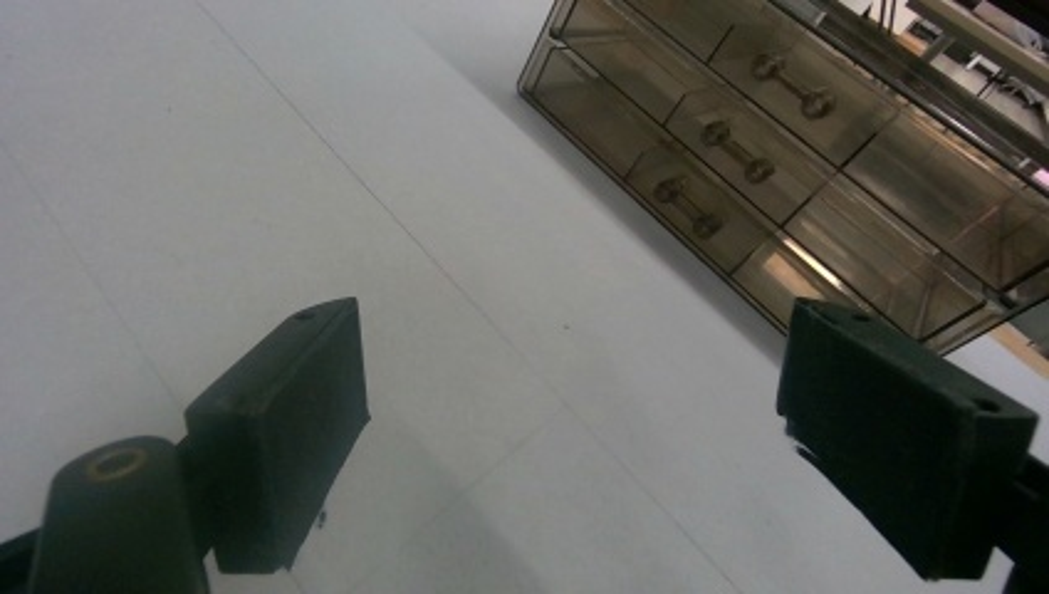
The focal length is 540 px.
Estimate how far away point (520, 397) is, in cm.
17.5
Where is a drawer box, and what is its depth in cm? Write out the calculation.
Location: (763, 162)
Opposite edges: (685, 98), (805, 196)
Apparent span = √((805 − 685)² + (196 − 98)²) = 155 px
Actual span ≈ 6.8 cm
Distance = focal length × actual span / apparent span = 540 × 6.8 / 155 = 23.7 cm
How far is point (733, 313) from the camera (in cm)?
25.0
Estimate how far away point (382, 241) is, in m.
0.193
